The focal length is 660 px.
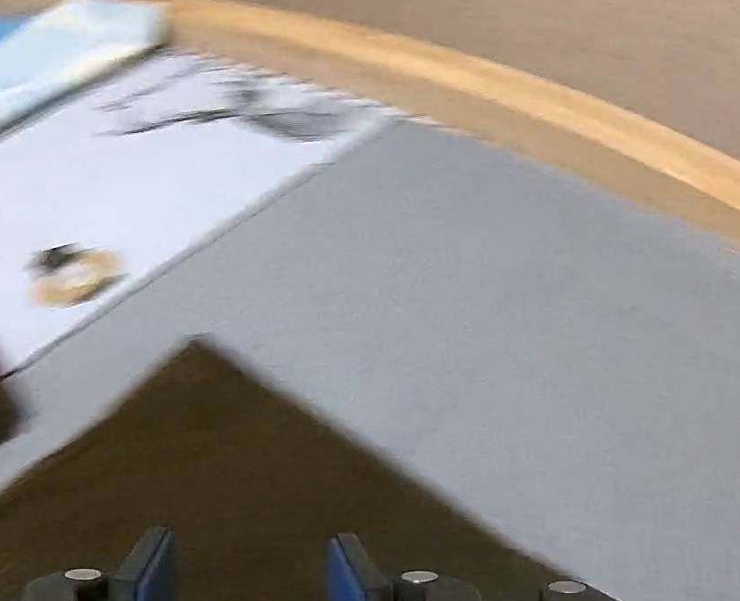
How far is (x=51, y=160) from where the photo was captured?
0.53 meters

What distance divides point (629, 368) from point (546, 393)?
0.172 feet

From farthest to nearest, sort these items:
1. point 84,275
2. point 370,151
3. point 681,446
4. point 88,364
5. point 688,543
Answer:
point 370,151
point 84,275
point 88,364
point 681,446
point 688,543

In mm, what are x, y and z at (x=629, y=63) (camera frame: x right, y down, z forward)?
(343, -310, 784)

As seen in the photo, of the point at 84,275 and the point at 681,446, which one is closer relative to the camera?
the point at 681,446

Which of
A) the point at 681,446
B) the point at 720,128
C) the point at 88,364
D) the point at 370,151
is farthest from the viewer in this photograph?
the point at 720,128

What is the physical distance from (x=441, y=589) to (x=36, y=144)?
1.936ft

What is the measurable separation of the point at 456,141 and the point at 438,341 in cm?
21.6

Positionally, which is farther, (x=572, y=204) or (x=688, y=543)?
(x=572, y=204)

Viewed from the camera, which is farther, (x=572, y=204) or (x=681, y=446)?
(x=572, y=204)

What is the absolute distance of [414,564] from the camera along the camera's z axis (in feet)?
0.79

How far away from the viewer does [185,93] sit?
602 mm

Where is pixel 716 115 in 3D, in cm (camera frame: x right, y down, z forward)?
(44.0, -24.0, 73.8)

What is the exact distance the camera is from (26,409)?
0.31m

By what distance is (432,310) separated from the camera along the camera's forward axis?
1.190ft

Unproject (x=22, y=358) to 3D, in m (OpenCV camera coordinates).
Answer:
(-0.197, 0.029, 0.344)

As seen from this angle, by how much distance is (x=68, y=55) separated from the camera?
69.4cm

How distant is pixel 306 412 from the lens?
29.7 cm

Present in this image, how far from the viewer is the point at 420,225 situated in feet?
1.39

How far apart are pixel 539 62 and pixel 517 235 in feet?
1.85

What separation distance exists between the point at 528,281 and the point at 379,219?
105mm

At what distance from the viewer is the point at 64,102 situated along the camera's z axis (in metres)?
0.62

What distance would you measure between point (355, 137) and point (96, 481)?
0.34 metres
